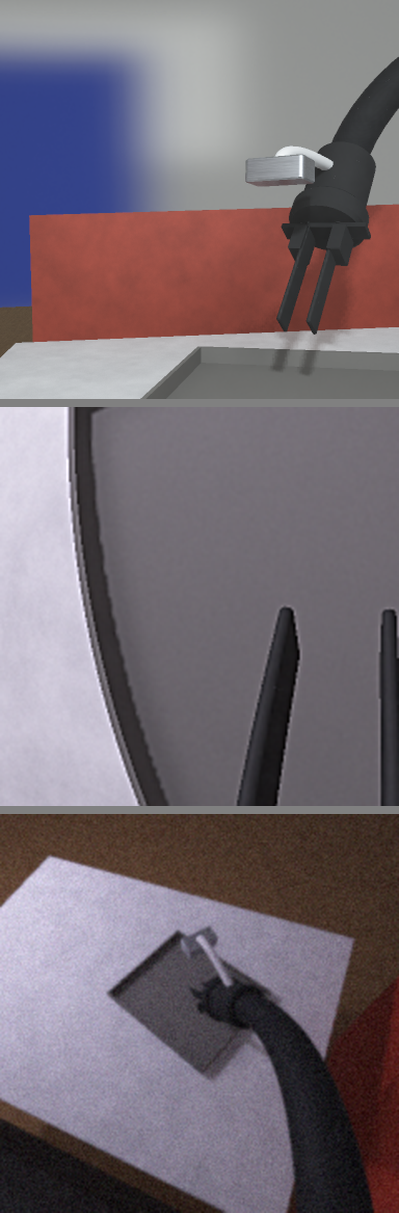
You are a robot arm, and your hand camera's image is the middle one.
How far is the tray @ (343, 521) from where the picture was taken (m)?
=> 0.195 metres.
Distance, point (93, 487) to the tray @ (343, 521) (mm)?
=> 150 millimetres.
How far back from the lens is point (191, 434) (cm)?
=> 23.1 centimetres.
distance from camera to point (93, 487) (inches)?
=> 10.0 inches.
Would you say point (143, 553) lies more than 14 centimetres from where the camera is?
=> Yes.
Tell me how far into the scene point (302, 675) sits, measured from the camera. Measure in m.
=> 0.201 metres.
